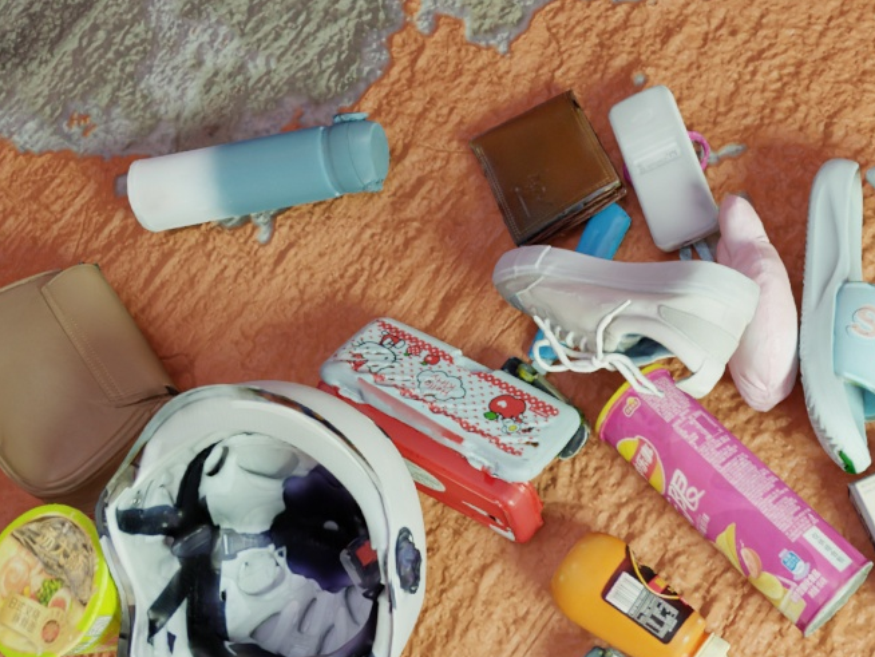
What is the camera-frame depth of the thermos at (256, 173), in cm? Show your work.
Edges: (126, 198), (389, 145)
True span parallel to the image plane ≈ 22.9 cm
Apparent span = √((389 − 126)² + (198 − 145)²) = 268 px
Focal length ≈ 1230 px
Depth = focal length × true span / apparent span = 1230 × 22.9 / 268 = 105.1 cm
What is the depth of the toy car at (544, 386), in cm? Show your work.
Edges: (512, 357), (575, 455)
True span parallel to the image plane ≈ 9.0 cm
Apparent span = √((575 − 512)² + (455 − 357)²) = 117 px
Depth = focal length × true span / apparent span = 1230 × 9.0 / 117 = 94.6 cm
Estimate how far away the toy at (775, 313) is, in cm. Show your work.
Edges: (744, 196), (770, 410)
True span parallel to the image plane ≈ 15.7 cm
Apparent span = √((770 − 744)² + (410 − 196)²) = 216 px
Depth = focal length × true span / apparent span = 1230 × 15.7 / 216 = 89.4 cm
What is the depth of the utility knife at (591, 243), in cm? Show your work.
Edges: (621, 206), (534, 365)
True span parallel to the image plane ≈ 14.5 cm
Apparent span = √((621 − 534)² + (365 − 206)²) = 181 px
Depth = focal length × true span / apparent span = 1230 × 14.5 / 181 = 98.5 cm
